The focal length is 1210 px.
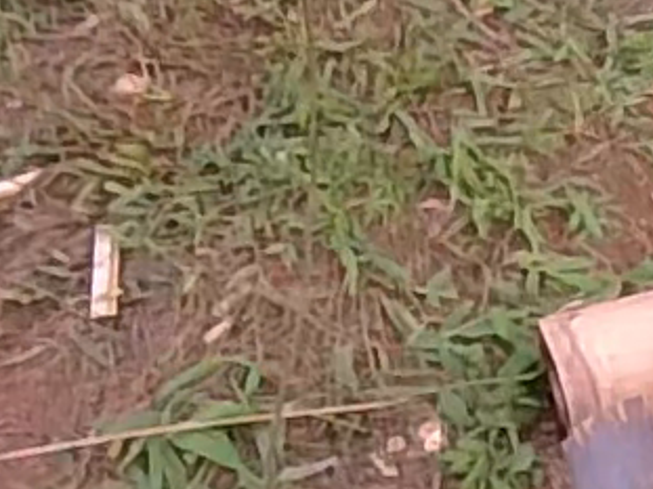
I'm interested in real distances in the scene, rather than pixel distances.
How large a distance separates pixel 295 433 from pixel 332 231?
7.13 inches

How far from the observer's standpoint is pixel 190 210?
3.147 ft

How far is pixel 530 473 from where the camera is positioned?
76.5 centimetres

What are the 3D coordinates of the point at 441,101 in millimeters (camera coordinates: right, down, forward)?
(98, -119, 1011)

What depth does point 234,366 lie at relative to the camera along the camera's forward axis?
847 mm

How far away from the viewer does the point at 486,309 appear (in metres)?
0.853

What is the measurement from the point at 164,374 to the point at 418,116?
304 mm

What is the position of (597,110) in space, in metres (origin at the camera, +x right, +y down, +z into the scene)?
(0.227, -0.112, 0.995)

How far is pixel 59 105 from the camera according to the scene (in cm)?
104.9

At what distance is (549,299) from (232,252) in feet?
0.790

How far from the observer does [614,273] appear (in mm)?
872

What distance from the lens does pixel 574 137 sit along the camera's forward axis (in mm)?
972

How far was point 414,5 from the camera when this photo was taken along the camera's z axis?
111.3 centimetres

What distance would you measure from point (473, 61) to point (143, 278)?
0.340m

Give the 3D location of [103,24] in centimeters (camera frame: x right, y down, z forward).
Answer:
(-19.7, -19.9, 113.4)

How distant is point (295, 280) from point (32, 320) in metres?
0.190

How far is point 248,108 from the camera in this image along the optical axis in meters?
1.031
